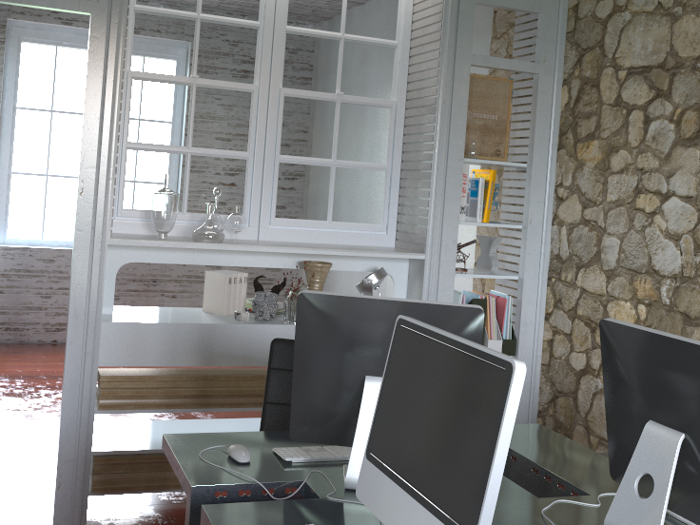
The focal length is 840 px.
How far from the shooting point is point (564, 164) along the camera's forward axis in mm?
4199

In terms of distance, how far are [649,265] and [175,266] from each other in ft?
15.3

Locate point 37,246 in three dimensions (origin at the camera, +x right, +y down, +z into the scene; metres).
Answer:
(-2.63, -0.13, 7.00)

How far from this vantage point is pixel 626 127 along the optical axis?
380cm

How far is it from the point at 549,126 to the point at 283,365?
6.45 feet

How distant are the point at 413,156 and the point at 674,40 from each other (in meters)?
1.30

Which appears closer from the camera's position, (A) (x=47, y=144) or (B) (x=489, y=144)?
(B) (x=489, y=144)

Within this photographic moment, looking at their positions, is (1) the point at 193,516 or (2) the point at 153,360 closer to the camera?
(1) the point at 193,516

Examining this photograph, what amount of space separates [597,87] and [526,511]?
243cm

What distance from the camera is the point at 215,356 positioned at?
3.72 meters

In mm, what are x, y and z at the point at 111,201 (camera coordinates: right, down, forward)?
(-998, -256, 3478)

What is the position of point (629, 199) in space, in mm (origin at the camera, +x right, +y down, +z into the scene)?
(1234, -283, 3782)

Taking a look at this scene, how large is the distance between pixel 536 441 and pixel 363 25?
232 centimetres

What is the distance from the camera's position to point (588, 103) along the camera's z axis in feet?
13.3

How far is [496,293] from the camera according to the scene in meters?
4.43

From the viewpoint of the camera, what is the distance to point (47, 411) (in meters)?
5.14

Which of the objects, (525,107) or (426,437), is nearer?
(426,437)

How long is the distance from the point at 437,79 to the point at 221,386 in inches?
68.7

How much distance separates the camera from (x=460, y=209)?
421 centimetres

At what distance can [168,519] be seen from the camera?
147 inches

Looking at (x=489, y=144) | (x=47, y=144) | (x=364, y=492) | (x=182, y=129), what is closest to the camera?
(x=364, y=492)

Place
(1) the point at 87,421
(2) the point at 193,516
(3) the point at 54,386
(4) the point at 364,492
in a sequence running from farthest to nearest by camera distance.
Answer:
(3) the point at 54,386
(1) the point at 87,421
(2) the point at 193,516
(4) the point at 364,492

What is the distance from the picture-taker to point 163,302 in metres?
7.38
